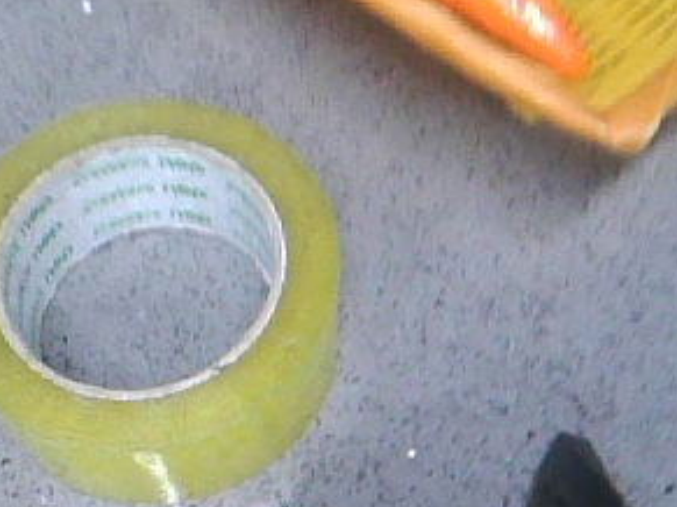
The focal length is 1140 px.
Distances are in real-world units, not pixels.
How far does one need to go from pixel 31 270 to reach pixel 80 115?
0.048 m

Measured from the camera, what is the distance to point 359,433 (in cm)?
33.3

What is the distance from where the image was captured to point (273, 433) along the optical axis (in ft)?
1.020

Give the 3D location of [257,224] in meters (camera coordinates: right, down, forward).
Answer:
(-0.024, -0.008, 0.332)

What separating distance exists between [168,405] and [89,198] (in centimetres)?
8.4

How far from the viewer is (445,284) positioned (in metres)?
0.356

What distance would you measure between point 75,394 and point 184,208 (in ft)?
0.280

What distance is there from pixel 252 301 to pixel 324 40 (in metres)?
0.103

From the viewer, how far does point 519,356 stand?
0.344m

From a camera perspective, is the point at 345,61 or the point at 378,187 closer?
the point at 378,187

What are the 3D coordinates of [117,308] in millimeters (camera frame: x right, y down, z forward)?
(-69, 17, 354)

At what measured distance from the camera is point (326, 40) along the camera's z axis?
0.403 metres

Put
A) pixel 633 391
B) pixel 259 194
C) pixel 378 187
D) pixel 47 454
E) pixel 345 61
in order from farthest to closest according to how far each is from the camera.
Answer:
pixel 345 61 → pixel 378 187 → pixel 633 391 → pixel 259 194 → pixel 47 454

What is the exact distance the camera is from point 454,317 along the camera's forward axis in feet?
1.152

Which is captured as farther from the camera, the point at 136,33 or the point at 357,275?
the point at 136,33

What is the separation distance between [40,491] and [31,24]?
0.574ft

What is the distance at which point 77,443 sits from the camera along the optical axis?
0.928 feet

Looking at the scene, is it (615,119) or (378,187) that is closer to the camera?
(615,119)

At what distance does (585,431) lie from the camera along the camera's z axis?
13.11 inches

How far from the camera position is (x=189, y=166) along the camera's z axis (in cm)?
33.2

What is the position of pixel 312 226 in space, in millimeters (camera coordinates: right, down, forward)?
(-7, -7, 312)

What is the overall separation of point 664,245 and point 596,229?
0.067ft

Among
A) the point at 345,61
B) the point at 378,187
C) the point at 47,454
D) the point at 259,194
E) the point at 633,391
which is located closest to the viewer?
the point at 47,454
